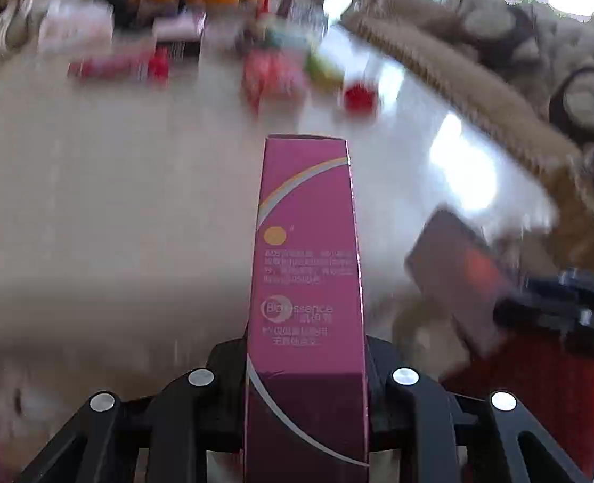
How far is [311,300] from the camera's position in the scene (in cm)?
7.8

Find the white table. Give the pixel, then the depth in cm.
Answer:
(89, 212), 18.2 cm

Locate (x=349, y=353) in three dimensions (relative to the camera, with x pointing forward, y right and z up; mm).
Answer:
(72, 12, -26)

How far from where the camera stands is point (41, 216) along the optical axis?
16.9cm

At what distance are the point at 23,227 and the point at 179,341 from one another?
136 millimetres

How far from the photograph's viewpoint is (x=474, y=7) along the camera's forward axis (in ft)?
4.180

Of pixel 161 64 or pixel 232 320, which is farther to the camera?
pixel 161 64

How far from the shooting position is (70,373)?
120 millimetres

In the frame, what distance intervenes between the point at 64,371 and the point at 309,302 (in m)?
0.132

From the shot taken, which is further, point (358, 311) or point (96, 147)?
point (96, 147)

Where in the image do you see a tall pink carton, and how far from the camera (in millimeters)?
(309, 276), 81 millimeters

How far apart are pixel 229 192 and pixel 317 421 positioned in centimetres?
18.2

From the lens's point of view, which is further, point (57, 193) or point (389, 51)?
point (389, 51)

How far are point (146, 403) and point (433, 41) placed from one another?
4.767ft

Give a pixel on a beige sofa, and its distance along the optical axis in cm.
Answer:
[542, 69], 99.2 cm

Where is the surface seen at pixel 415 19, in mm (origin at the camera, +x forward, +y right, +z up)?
(1254, 577, 1083)

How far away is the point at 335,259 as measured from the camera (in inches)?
3.33

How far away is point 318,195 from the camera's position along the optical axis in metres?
0.094

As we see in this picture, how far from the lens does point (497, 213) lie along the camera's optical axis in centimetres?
29.4

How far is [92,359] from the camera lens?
0.426 ft
